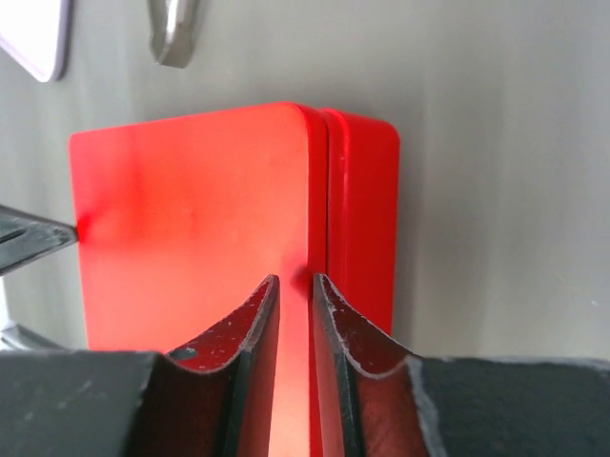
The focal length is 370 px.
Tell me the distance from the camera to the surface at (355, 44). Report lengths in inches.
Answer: Roughly 8.1 inches from the viewpoint.
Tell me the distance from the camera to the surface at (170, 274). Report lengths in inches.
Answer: Roughly 8.8 inches from the viewpoint.
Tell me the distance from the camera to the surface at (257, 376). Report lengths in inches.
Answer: Roughly 3.0 inches from the viewpoint.
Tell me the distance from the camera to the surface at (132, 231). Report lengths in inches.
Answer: Roughly 9.6 inches from the viewpoint.
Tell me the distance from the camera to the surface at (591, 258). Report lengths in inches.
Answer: Roughly 6.1 inches from the viewpoint.
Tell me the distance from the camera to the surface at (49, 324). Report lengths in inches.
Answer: Roughly 22.5 inches from the viewpoint.
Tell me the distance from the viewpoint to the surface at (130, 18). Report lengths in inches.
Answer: Maybe 13.1 inches.
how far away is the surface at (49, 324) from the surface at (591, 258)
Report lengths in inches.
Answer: My estimate is 26.7 inches.
